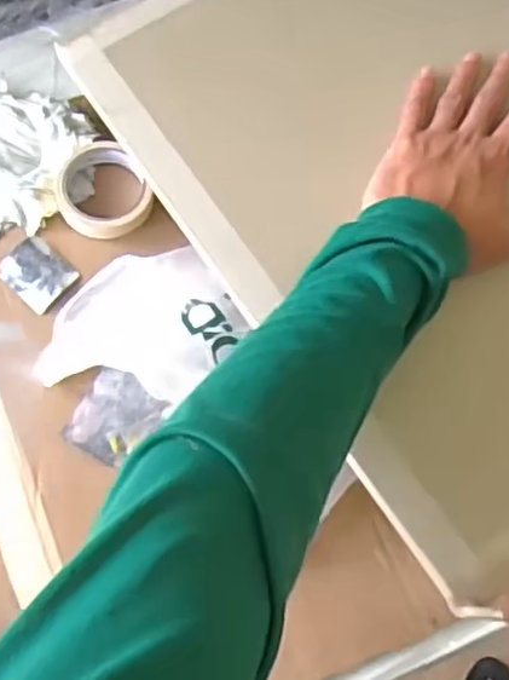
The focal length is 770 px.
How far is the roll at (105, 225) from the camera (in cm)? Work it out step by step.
Edge pixels: (73, 155), (129, 233)
Real size ≈ 9.7 cm
Size in pixels = sqrt((129 - 73)^2 + (233 - 155)^2) = 96 px
Distance = focal length * real size / size in pixels = 770 * 9.7 / 96 = 77.8 cm
